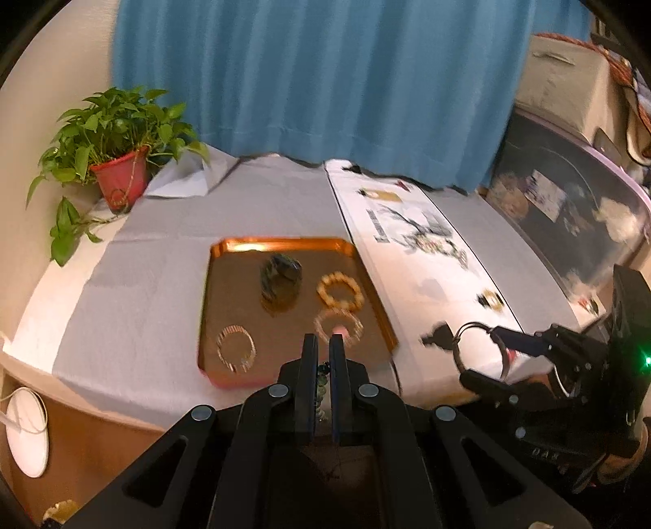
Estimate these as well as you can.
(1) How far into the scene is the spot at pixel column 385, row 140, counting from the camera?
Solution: Estimated at 63.7 cm.
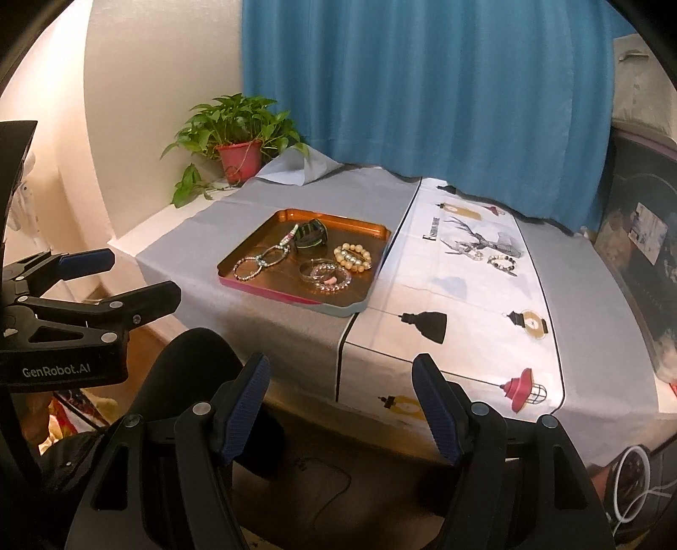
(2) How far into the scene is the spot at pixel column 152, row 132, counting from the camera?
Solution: Estimated at 50.6 cm.
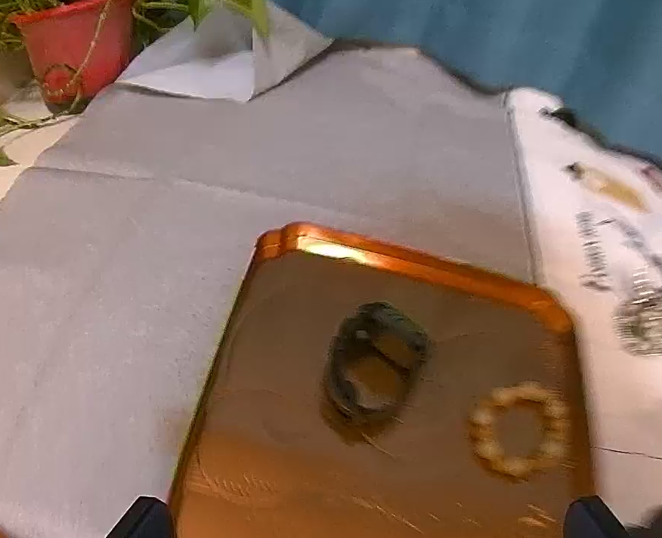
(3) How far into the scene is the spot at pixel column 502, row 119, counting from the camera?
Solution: Estimated at 59.3 cm.
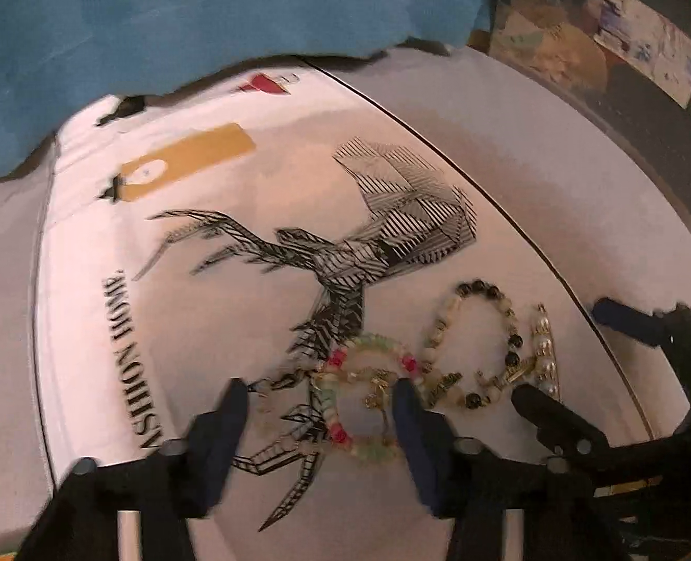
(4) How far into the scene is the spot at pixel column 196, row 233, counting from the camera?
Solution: Estimated at 17.5 cm.
